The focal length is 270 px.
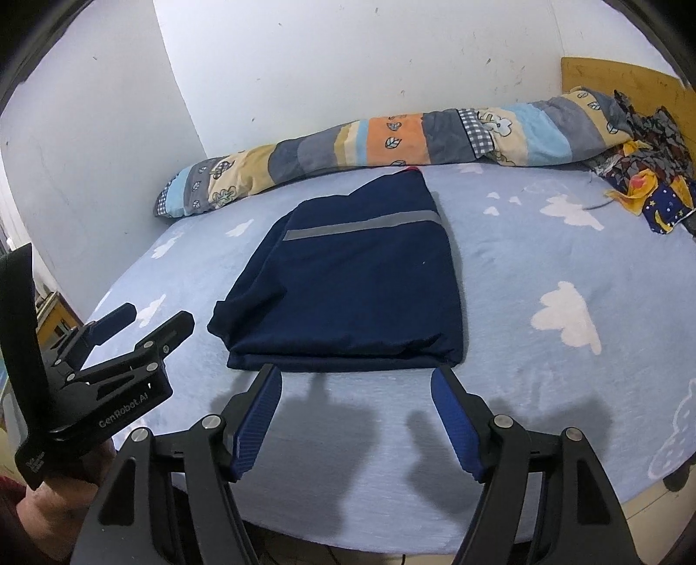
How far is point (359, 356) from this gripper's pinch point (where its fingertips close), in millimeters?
130

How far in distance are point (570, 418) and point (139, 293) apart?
891mm

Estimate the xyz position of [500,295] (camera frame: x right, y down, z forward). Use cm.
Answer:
(17.1, -0.5, 28.6)

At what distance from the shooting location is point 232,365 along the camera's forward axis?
30.1 cm

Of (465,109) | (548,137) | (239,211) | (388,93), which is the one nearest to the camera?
(548,137)

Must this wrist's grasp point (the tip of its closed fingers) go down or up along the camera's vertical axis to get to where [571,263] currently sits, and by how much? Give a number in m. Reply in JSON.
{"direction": "up", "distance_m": 0.087}

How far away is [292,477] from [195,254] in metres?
0.627

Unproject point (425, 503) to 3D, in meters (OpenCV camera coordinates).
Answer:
(0.051, 0.151, 0.152)

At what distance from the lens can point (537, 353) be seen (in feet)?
0.720

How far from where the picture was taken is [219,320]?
0.308 metres

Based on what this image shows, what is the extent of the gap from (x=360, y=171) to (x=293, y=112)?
2.254 feet

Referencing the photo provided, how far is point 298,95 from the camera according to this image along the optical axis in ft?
3.160

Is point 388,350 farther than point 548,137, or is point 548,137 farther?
point 548,137

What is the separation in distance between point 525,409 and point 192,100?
1745mm

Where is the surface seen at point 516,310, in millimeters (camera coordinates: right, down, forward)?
(181, 12, 265)

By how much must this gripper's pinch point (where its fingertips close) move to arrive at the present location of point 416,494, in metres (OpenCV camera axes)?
(0.044, 0.109, 0.029)

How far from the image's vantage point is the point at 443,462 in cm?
17.1

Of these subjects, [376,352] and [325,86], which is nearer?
[376,352]

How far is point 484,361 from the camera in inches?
9.12

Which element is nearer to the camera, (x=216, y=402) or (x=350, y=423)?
(x=350, y=423)

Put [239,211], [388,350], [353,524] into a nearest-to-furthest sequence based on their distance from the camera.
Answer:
[353,524]
[388,350]
[239,211]

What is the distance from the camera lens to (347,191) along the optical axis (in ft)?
2.041

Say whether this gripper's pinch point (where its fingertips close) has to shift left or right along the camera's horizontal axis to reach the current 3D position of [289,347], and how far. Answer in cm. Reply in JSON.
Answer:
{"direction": "left", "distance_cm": 7.0}

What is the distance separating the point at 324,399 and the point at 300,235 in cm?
25.7

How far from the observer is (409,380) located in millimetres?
231

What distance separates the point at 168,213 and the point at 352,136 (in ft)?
2.706

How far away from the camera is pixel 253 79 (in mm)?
897
